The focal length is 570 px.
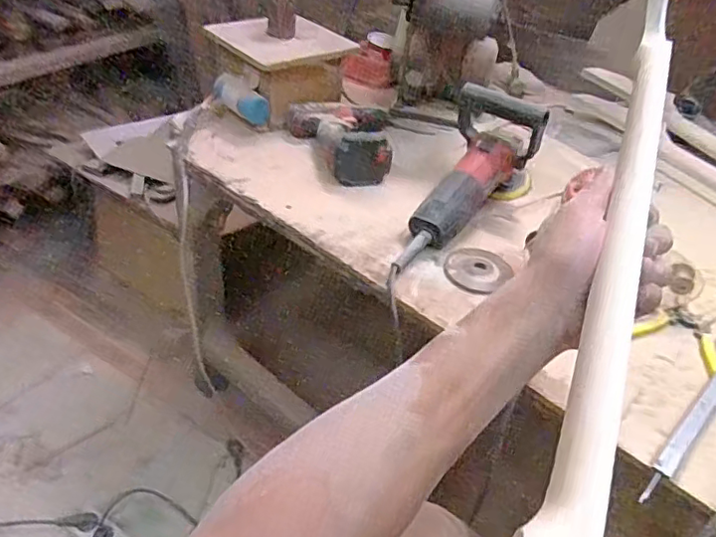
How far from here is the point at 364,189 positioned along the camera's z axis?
2.792 feet

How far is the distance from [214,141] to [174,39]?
4.008 ft

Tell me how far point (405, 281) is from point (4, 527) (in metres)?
0.993

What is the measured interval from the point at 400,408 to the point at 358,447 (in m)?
0.034

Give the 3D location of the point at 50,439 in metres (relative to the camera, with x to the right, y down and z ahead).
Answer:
(-0.734, 0.407, 1.363)

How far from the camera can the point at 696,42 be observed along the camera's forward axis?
1.060 m

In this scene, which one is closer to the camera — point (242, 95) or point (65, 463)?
point (242, 95)

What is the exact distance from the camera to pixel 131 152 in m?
1.489

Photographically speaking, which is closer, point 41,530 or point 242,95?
point 242,95

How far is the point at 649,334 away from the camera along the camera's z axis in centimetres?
64.8

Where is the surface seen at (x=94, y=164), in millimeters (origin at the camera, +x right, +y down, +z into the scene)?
(-677, -268, 1469)

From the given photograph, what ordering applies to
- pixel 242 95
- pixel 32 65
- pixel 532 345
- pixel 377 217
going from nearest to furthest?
pixel 532 345
pixel 377 217
pixel 242 95
pixel 32 65

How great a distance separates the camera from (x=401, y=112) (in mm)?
1047

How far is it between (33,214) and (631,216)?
5.658ft

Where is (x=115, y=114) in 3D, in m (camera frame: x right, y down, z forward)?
(-0.831, -0.528, 1.959)

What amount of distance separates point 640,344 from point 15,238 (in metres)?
1.656

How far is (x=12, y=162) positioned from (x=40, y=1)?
46.2cm

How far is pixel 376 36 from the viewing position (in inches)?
45.84

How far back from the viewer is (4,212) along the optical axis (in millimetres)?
1630

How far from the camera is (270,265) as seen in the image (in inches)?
48.12

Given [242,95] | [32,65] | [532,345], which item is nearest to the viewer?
[532,345]

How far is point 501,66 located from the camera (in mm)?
1170
